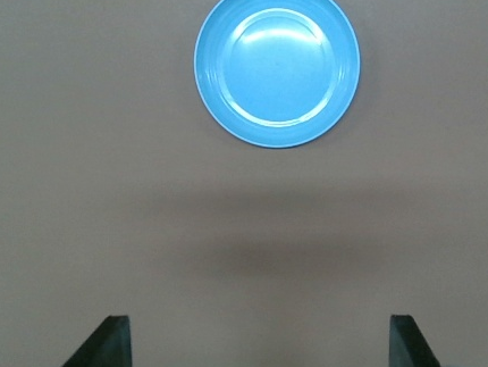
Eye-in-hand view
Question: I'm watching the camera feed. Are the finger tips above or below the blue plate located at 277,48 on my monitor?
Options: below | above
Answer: below

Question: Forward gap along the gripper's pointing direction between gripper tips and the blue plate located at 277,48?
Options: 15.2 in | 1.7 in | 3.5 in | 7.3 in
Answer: 15.2 in

